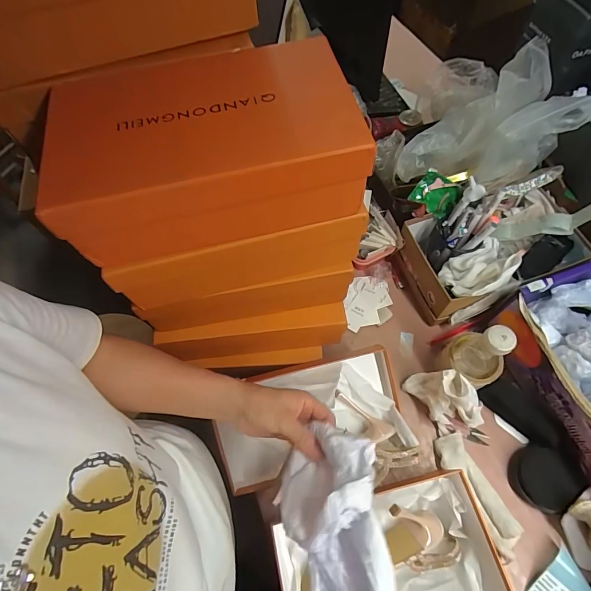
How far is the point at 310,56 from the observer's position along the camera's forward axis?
36.5 cm

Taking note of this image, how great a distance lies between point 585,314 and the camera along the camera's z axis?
0.587m

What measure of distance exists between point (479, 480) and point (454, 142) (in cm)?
58.9

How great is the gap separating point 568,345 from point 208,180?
0.581 metres

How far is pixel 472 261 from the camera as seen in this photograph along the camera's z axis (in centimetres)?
64.9

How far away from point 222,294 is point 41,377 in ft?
0.743

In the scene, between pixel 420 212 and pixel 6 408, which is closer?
pixel 6 408

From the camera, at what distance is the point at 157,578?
0.280 meters

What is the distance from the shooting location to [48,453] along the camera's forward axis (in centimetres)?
22.2

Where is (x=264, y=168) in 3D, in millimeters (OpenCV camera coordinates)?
(-26, -107, 297)

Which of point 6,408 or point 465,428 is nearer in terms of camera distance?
point 6,408

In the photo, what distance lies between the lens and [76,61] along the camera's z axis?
0.363 meters

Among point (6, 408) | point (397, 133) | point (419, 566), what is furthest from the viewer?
point (397, 133)

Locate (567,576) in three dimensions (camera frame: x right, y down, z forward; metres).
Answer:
(0.388, 0.401, 0.502)

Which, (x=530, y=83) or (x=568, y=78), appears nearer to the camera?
(x=530, y=83)

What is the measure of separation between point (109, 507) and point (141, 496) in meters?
0.034

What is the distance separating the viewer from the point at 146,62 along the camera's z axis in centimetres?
37.5

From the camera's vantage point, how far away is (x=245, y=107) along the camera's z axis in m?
0.330

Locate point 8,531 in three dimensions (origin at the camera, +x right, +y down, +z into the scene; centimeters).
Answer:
(-15.8, 13.0, 19.4)

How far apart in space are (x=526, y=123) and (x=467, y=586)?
27.18 inches

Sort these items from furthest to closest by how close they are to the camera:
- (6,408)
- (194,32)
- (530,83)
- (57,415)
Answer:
(530,83) > (194,32) > (57,415) > (6,408)

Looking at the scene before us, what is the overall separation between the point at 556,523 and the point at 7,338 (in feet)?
2.438

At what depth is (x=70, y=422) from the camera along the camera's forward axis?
0.808 feet
